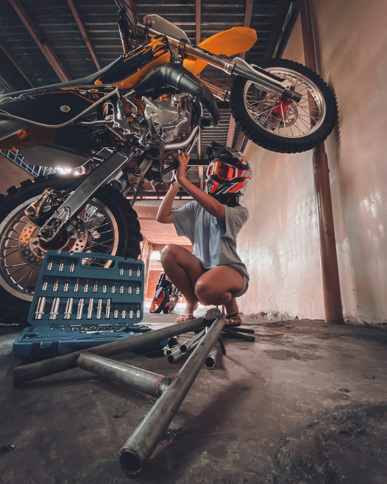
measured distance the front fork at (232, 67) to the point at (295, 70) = 338 millimeters.
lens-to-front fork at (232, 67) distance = 1226 millimeters.
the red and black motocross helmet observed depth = 1203 millimeters.
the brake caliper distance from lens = 984 millimeters.
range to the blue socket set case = 914 millimeters.
